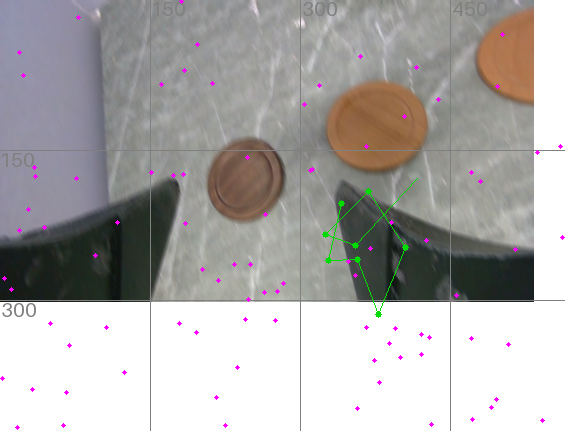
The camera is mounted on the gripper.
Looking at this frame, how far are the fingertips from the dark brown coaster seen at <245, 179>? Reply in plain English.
Straight-line range from the fingertips to the dark brown coaster seen at <245, 179>: 0.145 m.
